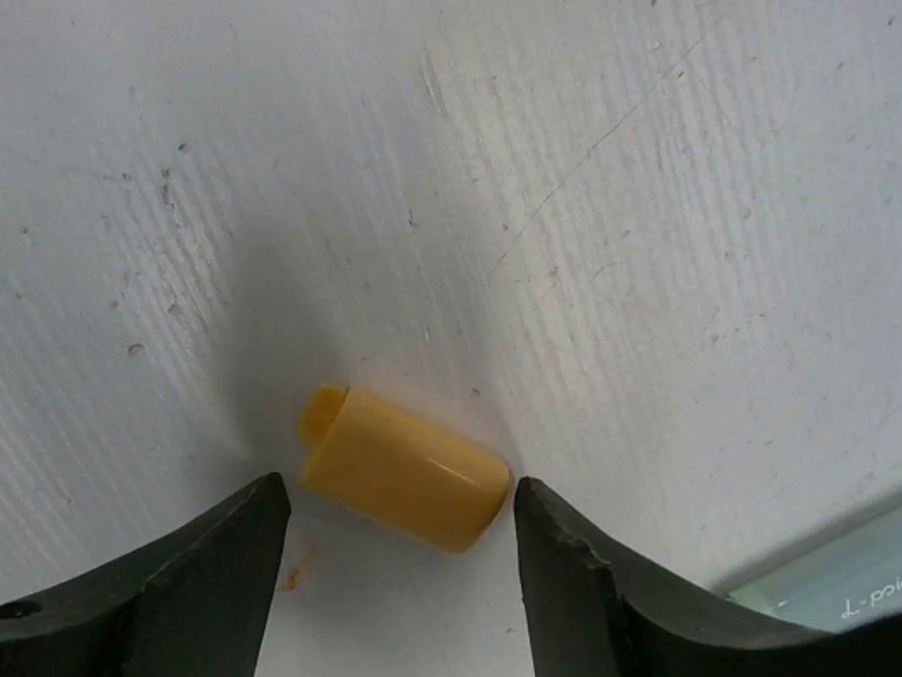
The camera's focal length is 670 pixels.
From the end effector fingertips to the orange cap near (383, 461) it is 1.5 centimetres.
